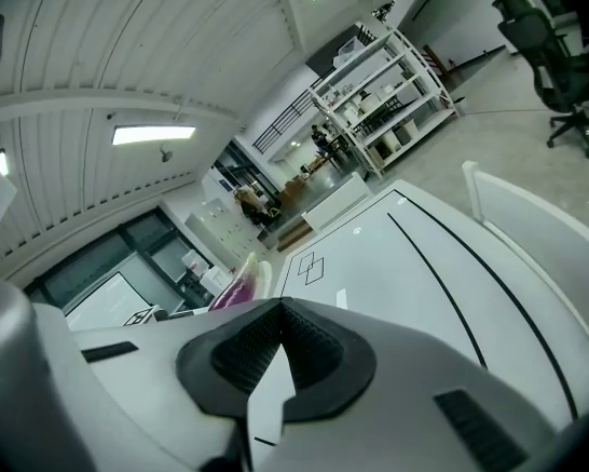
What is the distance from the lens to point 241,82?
172.1 cm

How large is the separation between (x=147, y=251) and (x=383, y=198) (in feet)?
9.828

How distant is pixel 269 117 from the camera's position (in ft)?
12.443

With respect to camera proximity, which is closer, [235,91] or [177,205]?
[235,91]

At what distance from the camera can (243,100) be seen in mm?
2149

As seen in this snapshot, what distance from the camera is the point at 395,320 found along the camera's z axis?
195 mm

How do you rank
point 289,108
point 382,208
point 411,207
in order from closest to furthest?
1. point 411,207
2. point 382,208
3. point 289,108

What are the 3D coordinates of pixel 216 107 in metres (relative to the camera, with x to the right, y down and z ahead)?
(-1.176, -1.919, 1.861)

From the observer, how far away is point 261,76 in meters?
1.859

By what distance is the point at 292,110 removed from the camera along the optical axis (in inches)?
145.12

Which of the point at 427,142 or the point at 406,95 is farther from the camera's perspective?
the point at 406,95

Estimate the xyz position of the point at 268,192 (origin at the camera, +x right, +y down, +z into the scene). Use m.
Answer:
(-0.732, -1.197, 4.352)

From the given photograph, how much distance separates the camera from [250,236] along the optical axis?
121.16 inches

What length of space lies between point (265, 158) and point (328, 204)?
4.241m

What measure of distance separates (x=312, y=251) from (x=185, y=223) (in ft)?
8.556

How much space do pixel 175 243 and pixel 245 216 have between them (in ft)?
5.427

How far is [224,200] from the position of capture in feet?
11.512
